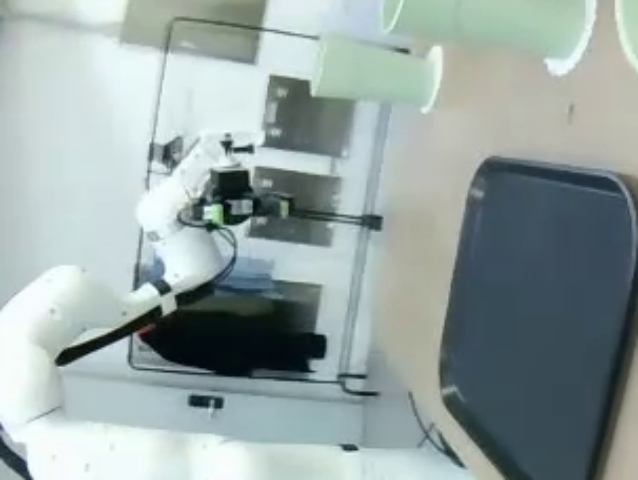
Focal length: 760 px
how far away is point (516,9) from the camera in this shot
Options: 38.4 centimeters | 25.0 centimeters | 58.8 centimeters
58.8 centimeters
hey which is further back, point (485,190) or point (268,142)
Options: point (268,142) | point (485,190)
point (268,142)
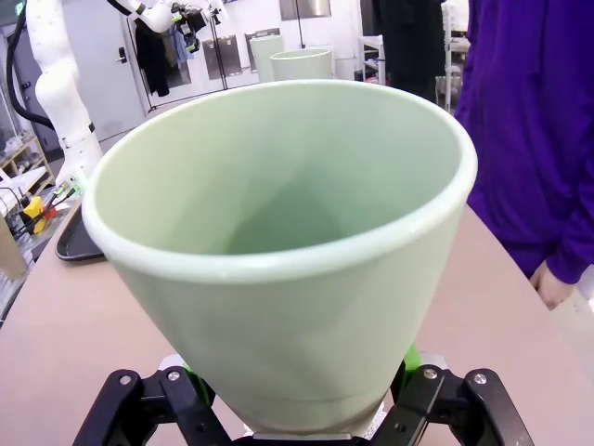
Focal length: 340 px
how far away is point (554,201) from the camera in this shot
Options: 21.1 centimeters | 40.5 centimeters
40.5 centimeters
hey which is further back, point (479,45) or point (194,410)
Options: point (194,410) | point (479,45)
point (479,45)
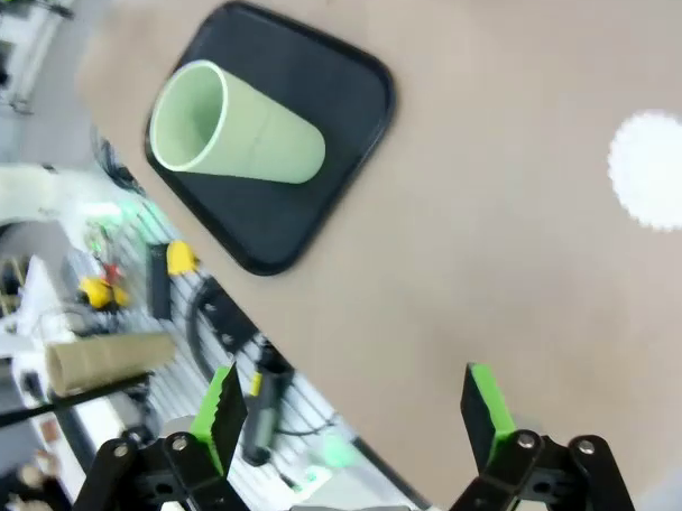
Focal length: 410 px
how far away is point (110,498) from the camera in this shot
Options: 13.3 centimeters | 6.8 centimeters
6.8 centimeters
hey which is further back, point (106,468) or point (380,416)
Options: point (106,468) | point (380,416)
point (380,416)
